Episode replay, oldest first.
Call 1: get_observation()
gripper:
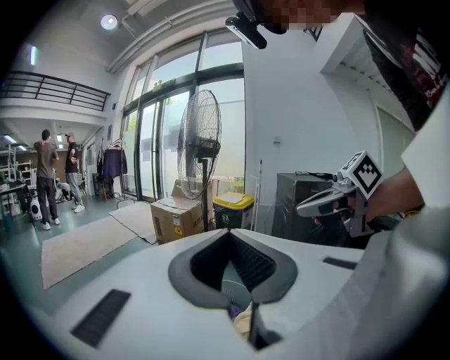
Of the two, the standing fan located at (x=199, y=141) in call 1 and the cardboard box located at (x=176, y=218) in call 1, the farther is the cardboard box.
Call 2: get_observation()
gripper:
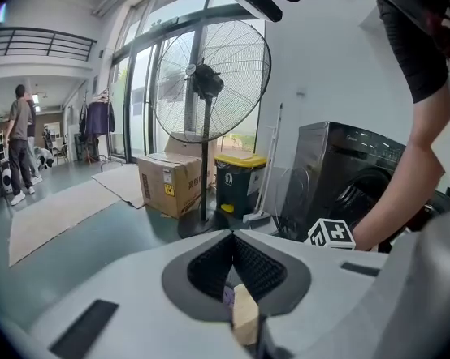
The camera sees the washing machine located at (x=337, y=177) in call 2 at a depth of 398 mm.
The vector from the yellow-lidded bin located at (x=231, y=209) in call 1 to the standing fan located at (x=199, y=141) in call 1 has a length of 658 mm.
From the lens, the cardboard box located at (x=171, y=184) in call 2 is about 888 mm away.
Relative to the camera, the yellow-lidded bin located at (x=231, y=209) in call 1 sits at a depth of 967 mm.
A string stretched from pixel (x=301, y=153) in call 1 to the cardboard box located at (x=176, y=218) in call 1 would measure 1529 mm.
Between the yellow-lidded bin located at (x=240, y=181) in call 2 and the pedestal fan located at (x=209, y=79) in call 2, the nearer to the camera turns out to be the pedestal fan.
